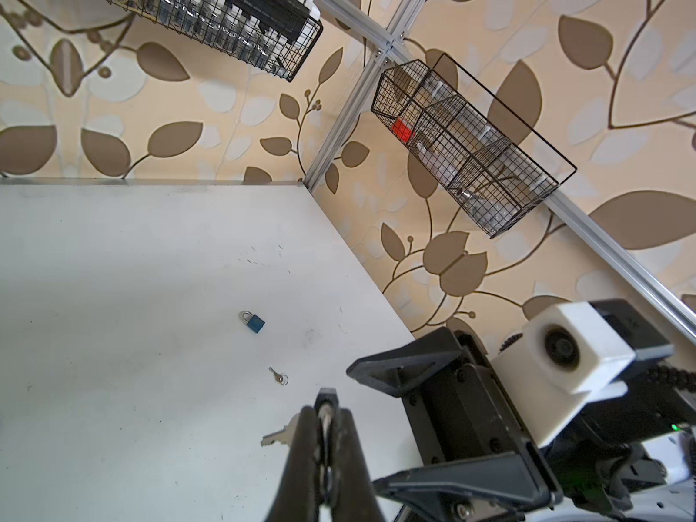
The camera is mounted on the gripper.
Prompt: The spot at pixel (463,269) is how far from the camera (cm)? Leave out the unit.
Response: 72.9

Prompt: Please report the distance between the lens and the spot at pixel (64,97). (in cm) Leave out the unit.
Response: 41.0

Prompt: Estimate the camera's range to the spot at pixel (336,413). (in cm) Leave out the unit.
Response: 8.8

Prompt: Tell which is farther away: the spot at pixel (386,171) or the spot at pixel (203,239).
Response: spot at pixel (386,171)

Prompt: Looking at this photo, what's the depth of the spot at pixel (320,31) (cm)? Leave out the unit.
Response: 40.0

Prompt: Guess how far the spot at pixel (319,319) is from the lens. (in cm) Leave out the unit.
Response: 60.9

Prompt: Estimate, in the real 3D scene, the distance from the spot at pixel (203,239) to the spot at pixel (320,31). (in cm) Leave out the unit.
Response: 39.4

